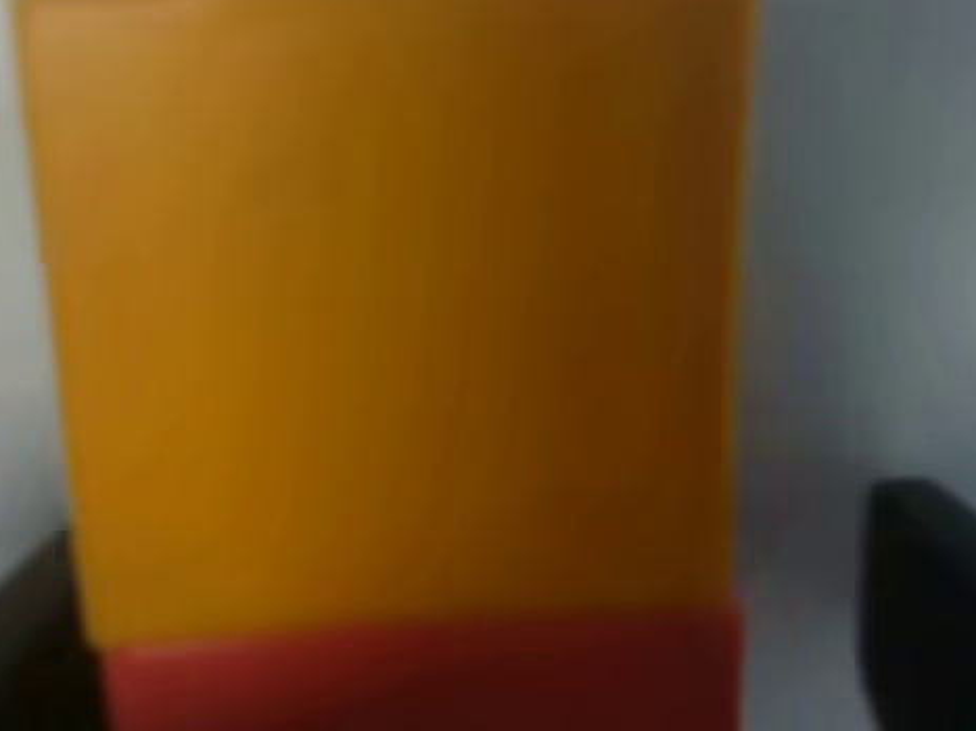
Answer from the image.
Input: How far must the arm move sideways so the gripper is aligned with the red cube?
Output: 0.007 m to the left
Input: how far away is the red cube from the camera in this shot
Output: about 0.081 m
